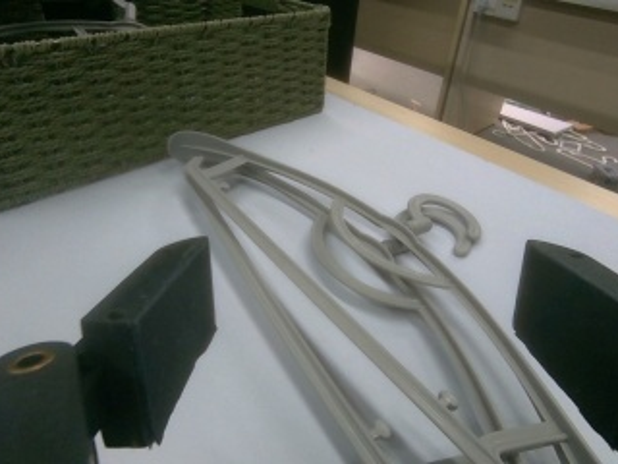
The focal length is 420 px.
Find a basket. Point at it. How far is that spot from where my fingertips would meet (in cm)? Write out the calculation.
Where the fingertips would meet: pixel (358, 256), depth ≈ 11.2 cm
Basket: pixel (49, 113), depth ≈ 32.6 cm
Forward = object depth - fingertip depth = 32.6 - 11.2 = 21.4 cm
Right of the fingertips ≈ -22.5 cm
Down from the fingertips ≈ -10.0 cm
Straight-line distance = sqrt(forward^2 + right^2 + down^2) = sqrt(21.4^2 + (-22.5)^2 + (-10.0)^2) = 32.6 cm
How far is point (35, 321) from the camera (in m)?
0.254
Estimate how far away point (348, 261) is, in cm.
31.5
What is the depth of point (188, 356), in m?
0.083
